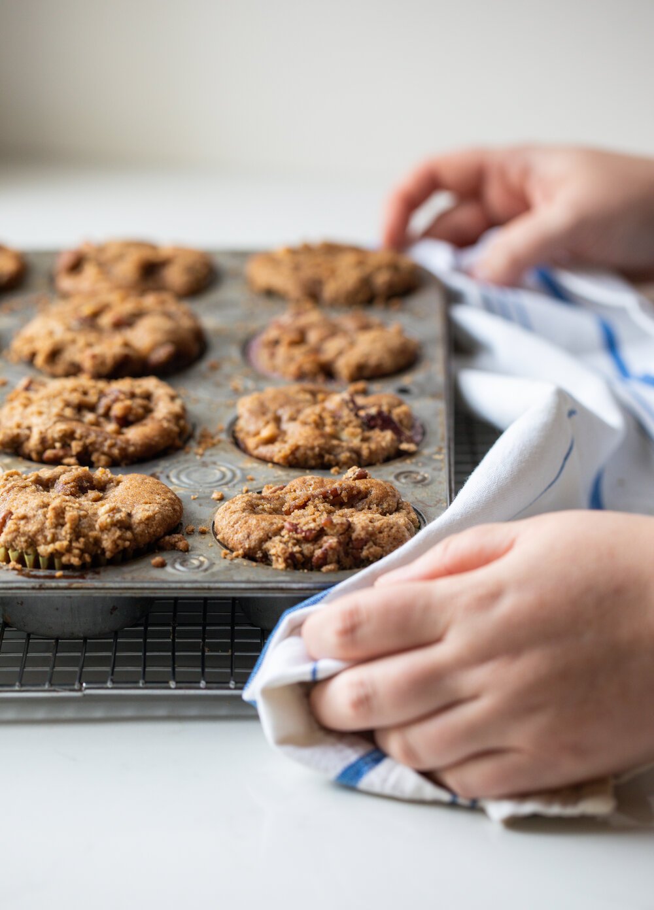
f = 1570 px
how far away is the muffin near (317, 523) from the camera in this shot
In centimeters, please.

roughly 55.8 centimeters

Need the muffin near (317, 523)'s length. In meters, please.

roughly 0.073 meters

